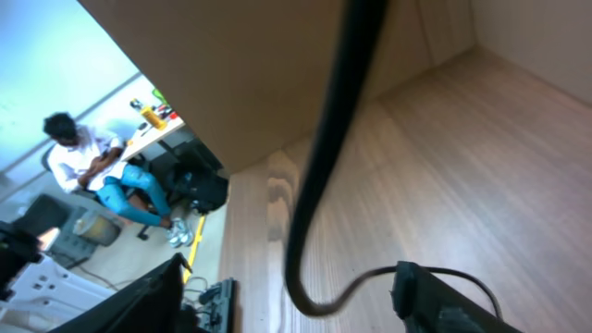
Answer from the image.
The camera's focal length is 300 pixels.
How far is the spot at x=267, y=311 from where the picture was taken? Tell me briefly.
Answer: Measured from the camera, the spot at x=267, y=311 is 569 mm away.
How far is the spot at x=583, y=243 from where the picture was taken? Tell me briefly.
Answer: Measured from the camera, the spot at x=583, y=243 is 389 mm away.
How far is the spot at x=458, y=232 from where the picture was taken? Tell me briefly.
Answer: Measured from the camera, the spot at x=458, y=232 is 481 mm away.
